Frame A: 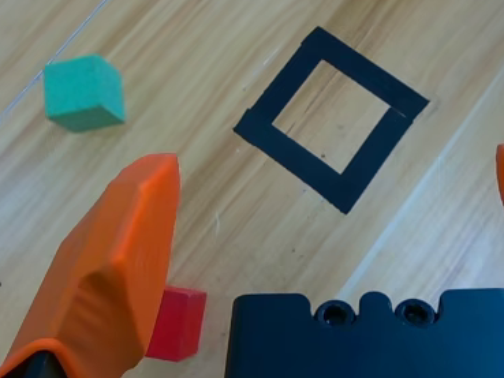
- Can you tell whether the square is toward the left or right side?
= right
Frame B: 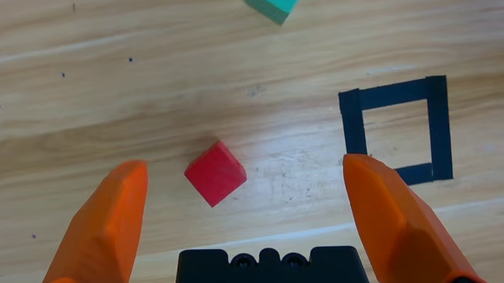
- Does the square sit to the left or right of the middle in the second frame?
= right
